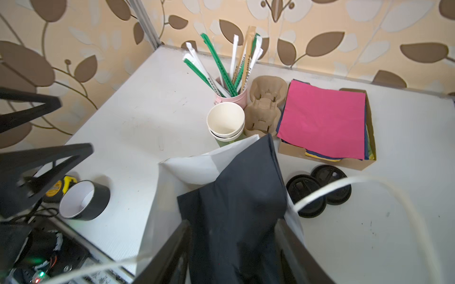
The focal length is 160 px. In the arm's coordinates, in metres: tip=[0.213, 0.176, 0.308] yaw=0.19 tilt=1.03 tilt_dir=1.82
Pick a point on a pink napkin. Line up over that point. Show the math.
Pink napkin: at (323, 121)
Spot straight below the gripper: (245, 240)
Offset right in the picture ≈ 0.217 m
Offset up in the picture ≈ 0.249 m
Picture right, in the arm's axes = (cos(yaw), sin(yaw)) = (cos(0.19), sin(0.19)) = (0.982, 0.189)
Picture up, in the arm's axes = (-sin(yaw), cos(yaw)) = (-0.189, 0.982)
Move = offset right · picture right + offset up · picture up = 0.217 · (0.982, 0.189) + 0.249 · (-0.189, 0.982) = (0.166, 0.286) m
New position = tip + move = (0.213, 0.176) + (0.166, 0.286) = (0.379, 0.462) m
Length of the move = √(0.166² + 0.286²) = 0.331 m
Lined up before the move (within 0.02 m)? 0.331 ≥ 0.02, so no
